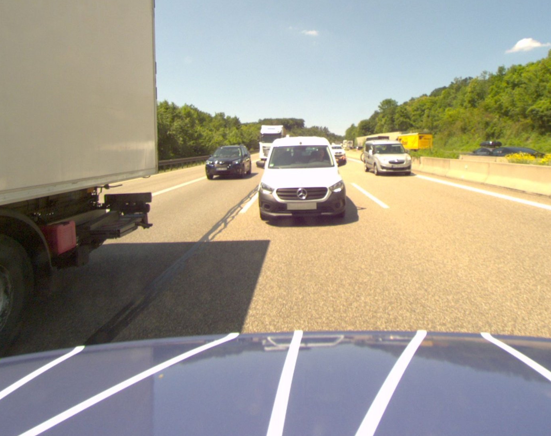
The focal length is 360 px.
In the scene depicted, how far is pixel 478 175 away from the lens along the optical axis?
1326cm

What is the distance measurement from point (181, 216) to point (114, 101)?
5427 millimetres

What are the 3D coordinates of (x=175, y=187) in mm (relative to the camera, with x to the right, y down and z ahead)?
(-4252, -1428, 16071)

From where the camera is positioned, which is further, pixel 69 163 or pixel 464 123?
pixel 464 123

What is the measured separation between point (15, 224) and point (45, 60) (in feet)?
4.54

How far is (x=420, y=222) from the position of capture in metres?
7.65

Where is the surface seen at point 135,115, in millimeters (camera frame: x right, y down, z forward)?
(-1838, -1374, 4787)

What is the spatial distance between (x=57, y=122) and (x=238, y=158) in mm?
15192

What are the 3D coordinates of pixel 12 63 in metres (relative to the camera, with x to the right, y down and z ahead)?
(-2.00, -1.19, 2.75)

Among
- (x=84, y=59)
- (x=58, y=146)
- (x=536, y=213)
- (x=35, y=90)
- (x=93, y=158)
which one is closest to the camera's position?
(x=35, y=90)

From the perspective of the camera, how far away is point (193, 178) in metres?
20.5

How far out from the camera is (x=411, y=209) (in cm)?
908

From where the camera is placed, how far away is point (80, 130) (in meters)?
3.64

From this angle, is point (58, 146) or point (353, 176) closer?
point (58, 146)

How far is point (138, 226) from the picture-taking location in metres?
5.48

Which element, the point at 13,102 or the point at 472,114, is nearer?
the point at 13,102

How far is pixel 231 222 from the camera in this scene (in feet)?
28.0

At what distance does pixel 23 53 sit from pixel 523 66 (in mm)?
85112

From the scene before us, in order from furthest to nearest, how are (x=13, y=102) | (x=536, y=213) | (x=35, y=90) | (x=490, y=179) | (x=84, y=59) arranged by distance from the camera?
1. (x=490, y=179)
2. (x=536, y=213)
3. (x=84, y=59)
4. (x=35, y=90)
5. (x=13, y=102)

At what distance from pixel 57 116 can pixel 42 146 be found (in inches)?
13.4

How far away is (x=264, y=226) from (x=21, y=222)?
524 cm

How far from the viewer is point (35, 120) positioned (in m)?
3.05

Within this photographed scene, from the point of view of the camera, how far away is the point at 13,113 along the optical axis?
9.29 feet
